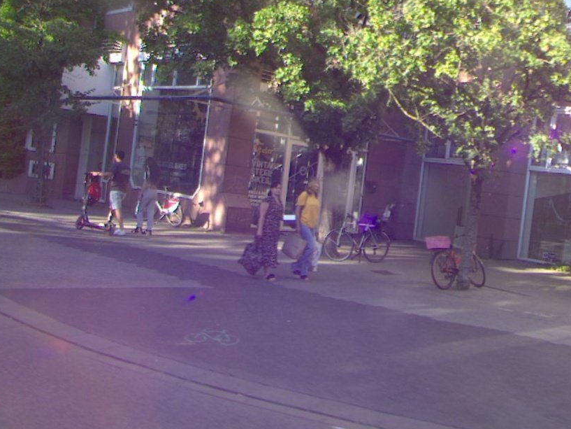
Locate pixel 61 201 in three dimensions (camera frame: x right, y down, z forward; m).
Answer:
(-6.91, -0.40, 23.74)

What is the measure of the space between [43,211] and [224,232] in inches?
208

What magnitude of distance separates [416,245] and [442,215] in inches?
112

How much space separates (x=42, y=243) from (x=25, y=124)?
25.8ft

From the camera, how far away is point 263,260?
11.4 m

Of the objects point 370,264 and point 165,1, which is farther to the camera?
point 370,264

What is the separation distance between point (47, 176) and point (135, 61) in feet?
14.2

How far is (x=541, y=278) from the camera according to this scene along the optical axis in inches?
625

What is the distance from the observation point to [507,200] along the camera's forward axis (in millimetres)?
18793

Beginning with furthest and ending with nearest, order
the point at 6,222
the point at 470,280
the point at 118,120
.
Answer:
the point at 118,120 > the point at 6,222 > the point at 470,280

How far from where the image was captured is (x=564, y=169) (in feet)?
60.1

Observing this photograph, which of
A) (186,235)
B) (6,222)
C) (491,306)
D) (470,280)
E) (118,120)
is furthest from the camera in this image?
(118,120)

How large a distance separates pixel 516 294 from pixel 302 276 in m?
4.37

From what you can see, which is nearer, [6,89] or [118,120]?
[6,89]

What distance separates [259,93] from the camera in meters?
15.3

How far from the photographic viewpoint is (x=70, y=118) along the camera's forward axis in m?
19.5

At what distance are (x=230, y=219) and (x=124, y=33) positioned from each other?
8304 millimetres

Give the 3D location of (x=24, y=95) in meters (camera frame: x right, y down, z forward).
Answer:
(-7.91, -3.57, 23.38)

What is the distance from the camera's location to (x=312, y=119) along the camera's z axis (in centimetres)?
1259

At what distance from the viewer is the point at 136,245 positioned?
571 inches

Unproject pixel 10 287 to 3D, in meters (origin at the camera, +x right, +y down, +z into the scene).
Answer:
(-3.06, 0.79, 8.68)

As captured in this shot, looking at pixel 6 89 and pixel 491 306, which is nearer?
pixel 491 306

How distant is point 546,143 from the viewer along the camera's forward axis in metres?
11.3
